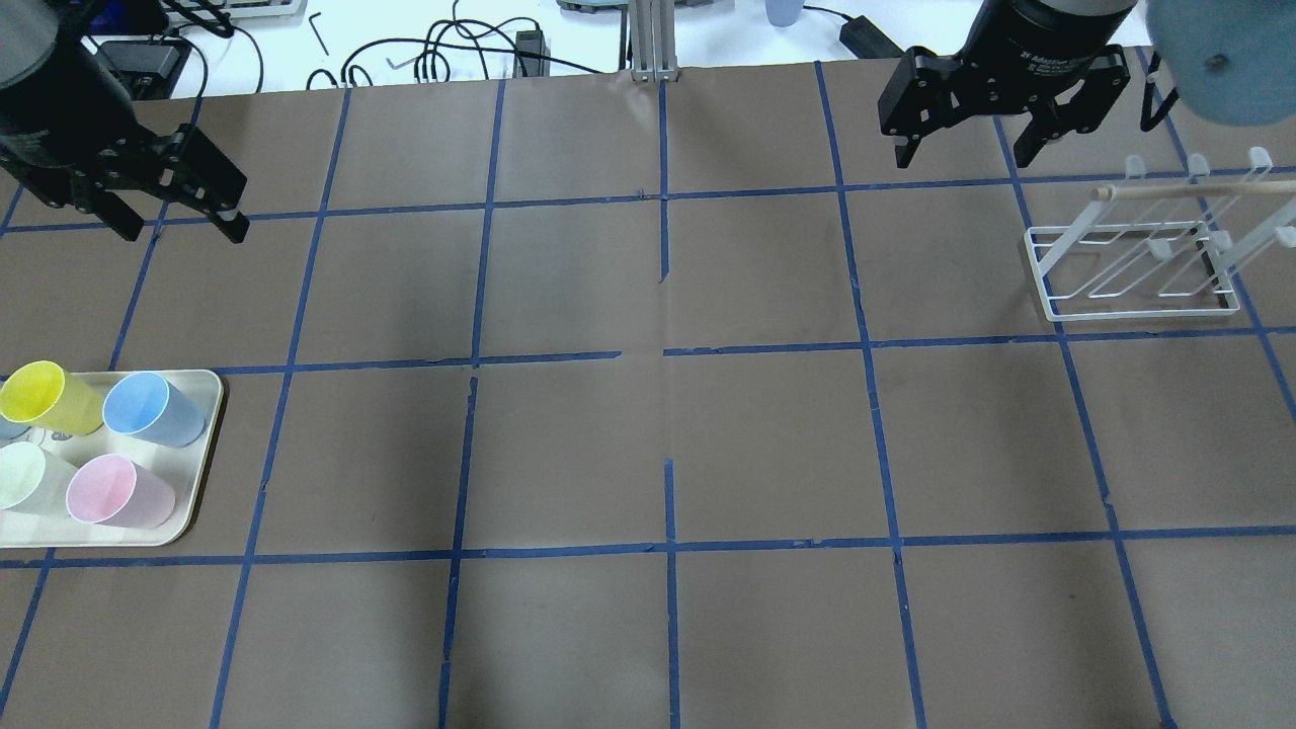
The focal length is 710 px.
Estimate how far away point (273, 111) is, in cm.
109.3
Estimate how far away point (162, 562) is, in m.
0.81
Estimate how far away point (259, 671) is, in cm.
75.7
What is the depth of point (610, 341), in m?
0.90
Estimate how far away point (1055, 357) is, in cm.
85.6
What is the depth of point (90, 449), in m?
0.87
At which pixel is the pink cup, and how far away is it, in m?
(111, 489), 0.810 m
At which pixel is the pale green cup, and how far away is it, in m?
(32, 479), 0.791 m
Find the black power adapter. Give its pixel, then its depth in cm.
(860, 35), 116.3 cm
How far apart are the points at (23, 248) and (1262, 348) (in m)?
1.63
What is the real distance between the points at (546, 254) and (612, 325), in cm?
14.2
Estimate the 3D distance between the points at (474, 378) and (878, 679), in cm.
56.9
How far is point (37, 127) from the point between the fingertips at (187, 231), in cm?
14.9
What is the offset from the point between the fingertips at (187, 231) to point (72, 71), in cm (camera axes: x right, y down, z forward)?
2.2, -6.9, -13.9
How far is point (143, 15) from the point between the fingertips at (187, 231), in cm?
16.2
